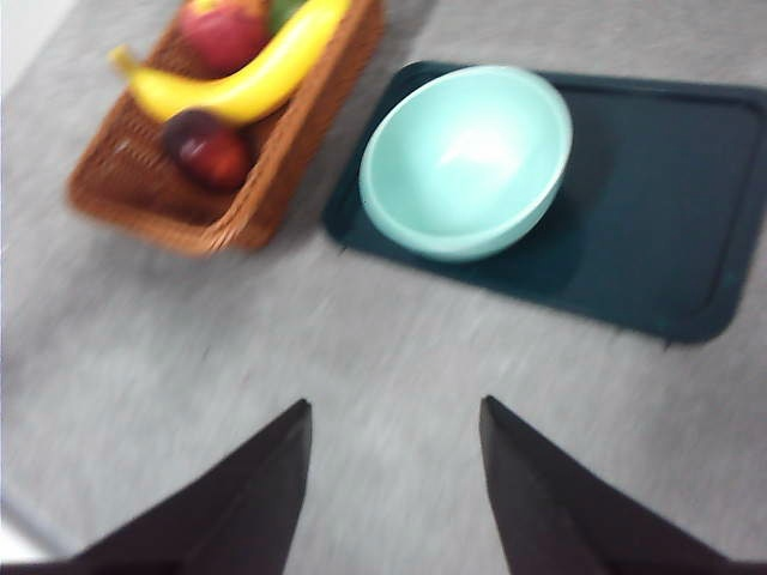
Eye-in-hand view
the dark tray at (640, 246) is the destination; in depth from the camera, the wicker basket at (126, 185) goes closer
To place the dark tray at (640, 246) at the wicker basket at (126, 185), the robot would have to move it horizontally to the left in the image.
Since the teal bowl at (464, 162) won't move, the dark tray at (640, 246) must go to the left in the image to meet it.
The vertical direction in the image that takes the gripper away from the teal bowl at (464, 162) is down.
